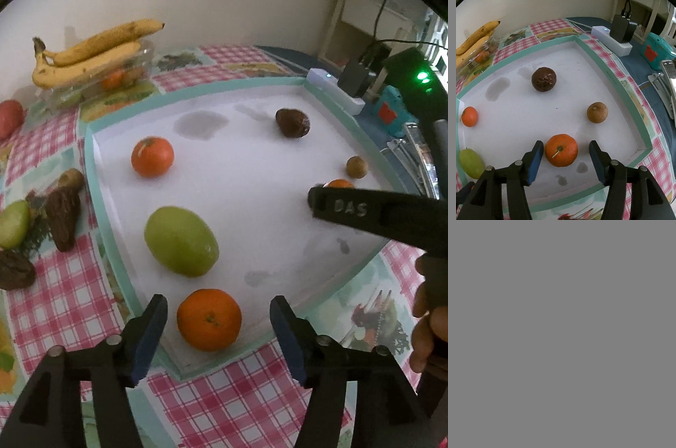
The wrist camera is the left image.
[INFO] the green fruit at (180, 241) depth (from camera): 11.8 cm.
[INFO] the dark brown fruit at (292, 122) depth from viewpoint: 19.4 cm.
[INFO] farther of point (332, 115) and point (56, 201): Point (332, 115).
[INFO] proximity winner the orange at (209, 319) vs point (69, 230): The orange at (209, 319).
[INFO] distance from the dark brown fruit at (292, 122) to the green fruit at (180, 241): 16.8 cm.
